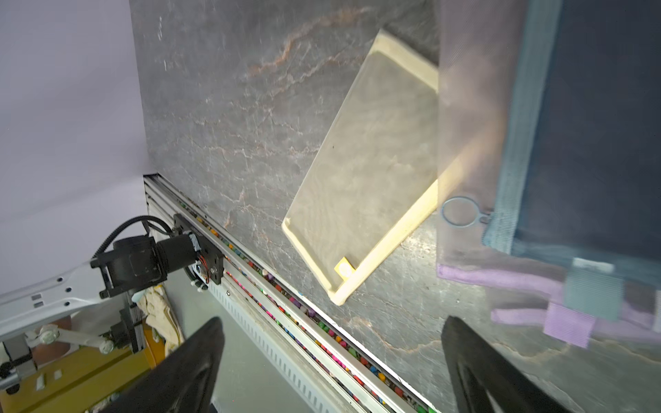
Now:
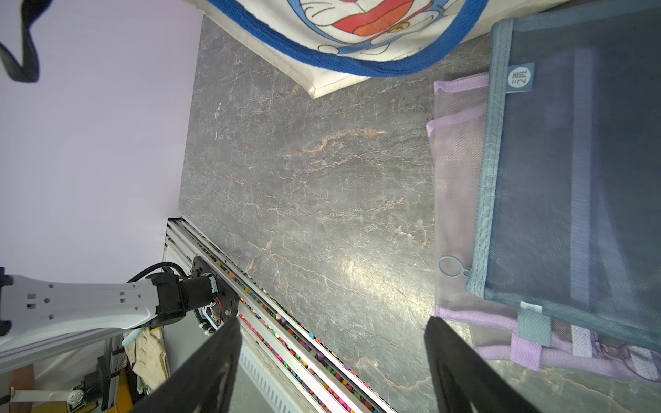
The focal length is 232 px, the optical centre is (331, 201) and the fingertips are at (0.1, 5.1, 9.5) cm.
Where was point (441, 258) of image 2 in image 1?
[446, 201]
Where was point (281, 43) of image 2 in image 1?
out of view
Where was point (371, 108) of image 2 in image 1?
out of view
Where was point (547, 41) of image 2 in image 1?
out of view
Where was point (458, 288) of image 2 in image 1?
[470, 240]
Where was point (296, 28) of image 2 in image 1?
out of view
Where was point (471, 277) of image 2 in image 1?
[492, 225]
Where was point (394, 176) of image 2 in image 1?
[386, 79]
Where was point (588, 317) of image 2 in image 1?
out of view
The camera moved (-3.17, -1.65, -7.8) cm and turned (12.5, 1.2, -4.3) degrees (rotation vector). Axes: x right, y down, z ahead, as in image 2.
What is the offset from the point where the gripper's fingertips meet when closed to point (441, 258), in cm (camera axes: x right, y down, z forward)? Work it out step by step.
Match in image 1: (446, 201)
Lens distortion: small
Corrected for the turn = (446, 201) rotated by (-12.5, -1.2, 4.3) degrees = (441, 261)
Shift in y = 261 − 258 = 3 px, too small to triangulate
Depth ≈ 23.9 cm
Right of the camera ≈ 11.4 cm
Down from the camera ≈ 5.5 cm
Offset = (right, down, depth) − fingertips = (11.4, 5.5, 23.9) − (0.1, 5.1, 9.5) = (11.3, 0.4, 14.4) cm
Between the fingers? no
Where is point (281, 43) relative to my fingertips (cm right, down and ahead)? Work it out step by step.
Match in image 1: out of view, so can't triangulate
Depth ≈ 18.9 cm
Right of the camera ≈ -4.1 cm
Down from the camera ≈ -12.0 cm
Offset = (right, down, depth) − fingertips = (-4.1, -12.0, 18.9) − (0.1, 5.1, 9.5) = (-4.2, -17.1, 9.4) cm
Between the fingers? no
